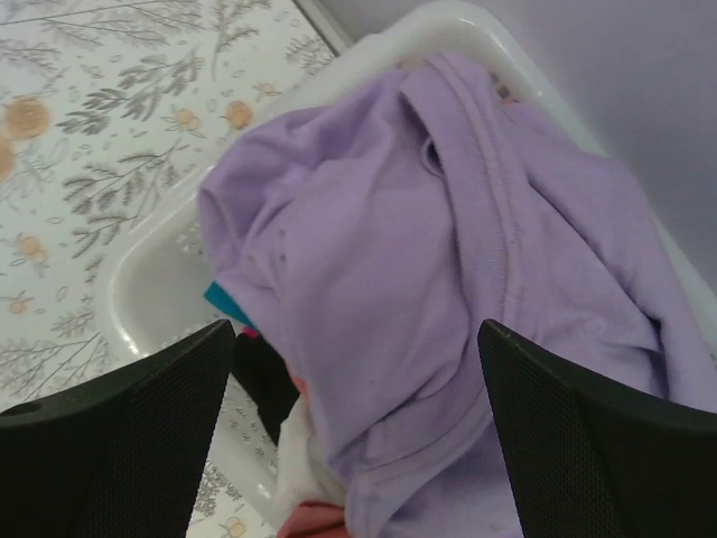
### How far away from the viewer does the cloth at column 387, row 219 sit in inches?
Approximately 7.2 in

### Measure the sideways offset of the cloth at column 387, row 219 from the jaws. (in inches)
Right by 0.5 in

